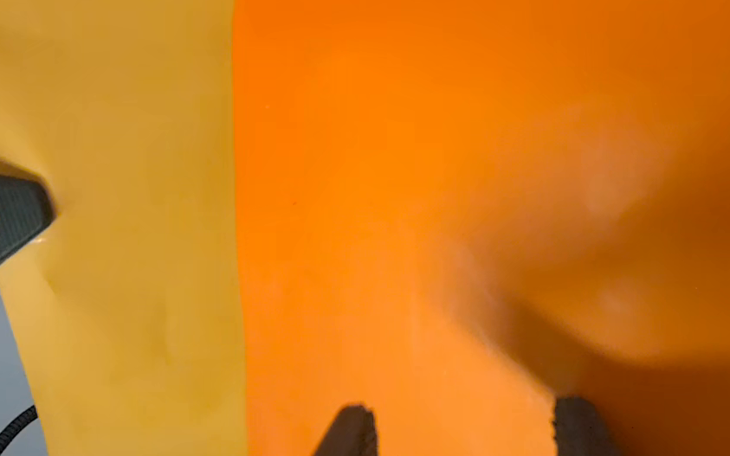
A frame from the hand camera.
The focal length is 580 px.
Question: From the camera's point of view, is point 15,186 more than 0.5 m away? Answer yes or no.
Answer: No

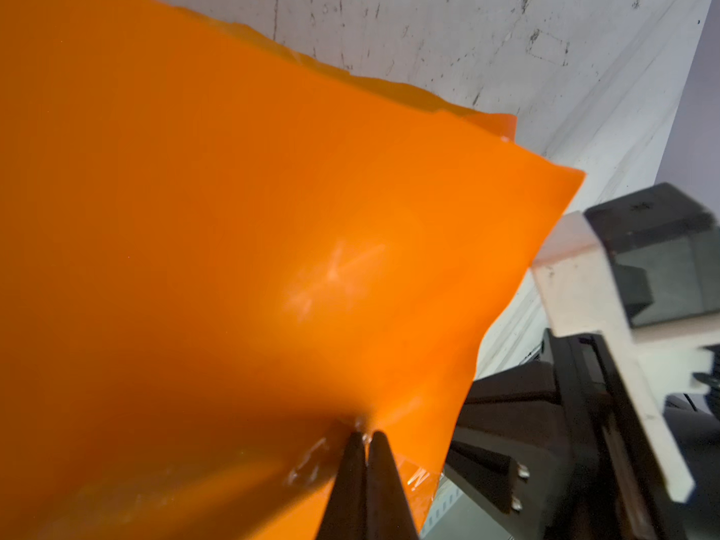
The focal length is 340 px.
Question: From the camera's point of view, is point 557,365 more than 0.07 m away? Answer yes or no.
Answer: Yes

